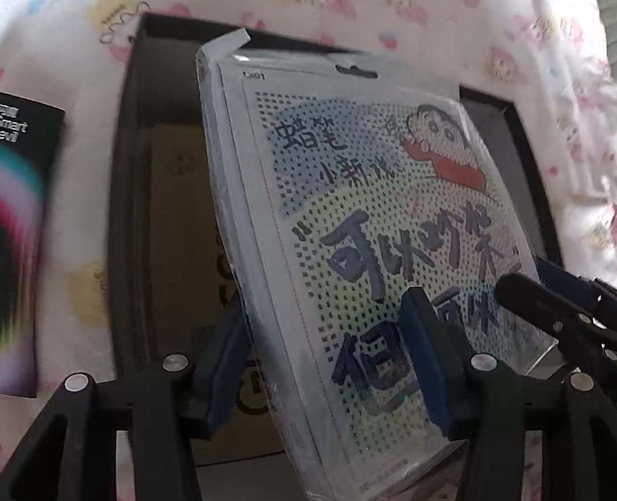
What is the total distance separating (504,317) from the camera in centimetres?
15.1

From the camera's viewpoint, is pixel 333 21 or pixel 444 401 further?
pixel 333 21

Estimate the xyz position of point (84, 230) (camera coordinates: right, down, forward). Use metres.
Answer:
(-0.138, -0.008, 0.182)

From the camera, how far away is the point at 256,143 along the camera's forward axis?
0.372ft

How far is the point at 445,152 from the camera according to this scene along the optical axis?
0.521ft

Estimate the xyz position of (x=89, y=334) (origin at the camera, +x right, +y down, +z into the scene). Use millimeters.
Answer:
(-129, 53, 172)

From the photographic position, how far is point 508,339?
0.150 m

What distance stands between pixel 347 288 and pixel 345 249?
0.013 metres

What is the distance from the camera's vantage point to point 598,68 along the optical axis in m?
0.477

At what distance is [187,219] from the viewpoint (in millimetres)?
186

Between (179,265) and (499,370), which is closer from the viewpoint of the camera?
(499,370)

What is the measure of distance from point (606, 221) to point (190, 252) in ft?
1.715

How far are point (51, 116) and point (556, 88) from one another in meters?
0.665

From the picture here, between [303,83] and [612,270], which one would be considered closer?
[303,83]

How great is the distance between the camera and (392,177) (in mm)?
137

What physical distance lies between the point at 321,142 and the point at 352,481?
11.9 centimetres

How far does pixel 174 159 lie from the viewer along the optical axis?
0.621 ft

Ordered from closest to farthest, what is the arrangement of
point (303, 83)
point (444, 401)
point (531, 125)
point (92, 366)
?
point (444, 401), point (303, 83), point (92, 366), point (531, 125)

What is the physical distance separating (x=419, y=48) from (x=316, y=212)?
36.4 centimetres

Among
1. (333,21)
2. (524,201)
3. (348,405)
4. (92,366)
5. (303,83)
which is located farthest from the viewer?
(333,21)

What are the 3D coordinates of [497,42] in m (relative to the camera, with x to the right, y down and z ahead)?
(0.312, -0.334, 0.434)

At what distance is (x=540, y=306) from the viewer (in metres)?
0.130
